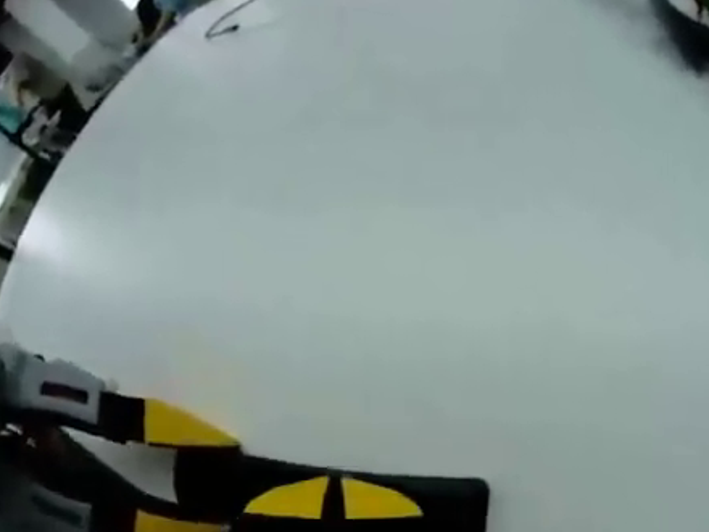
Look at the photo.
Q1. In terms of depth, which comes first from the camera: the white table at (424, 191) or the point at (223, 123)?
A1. white table at (424, 191)

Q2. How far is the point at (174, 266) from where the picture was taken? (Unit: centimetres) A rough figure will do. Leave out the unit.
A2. 22

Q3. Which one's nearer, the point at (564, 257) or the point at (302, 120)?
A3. point at (564, 257)

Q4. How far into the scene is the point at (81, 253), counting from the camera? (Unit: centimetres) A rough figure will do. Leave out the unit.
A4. 29

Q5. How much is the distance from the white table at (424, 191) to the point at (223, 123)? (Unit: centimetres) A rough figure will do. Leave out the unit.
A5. 22

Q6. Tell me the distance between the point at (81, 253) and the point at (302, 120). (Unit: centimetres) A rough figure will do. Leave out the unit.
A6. 28

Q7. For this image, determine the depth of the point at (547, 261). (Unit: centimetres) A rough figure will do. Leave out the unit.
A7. 15

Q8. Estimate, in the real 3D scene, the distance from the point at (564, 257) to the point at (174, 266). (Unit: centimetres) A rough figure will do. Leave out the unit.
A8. 24

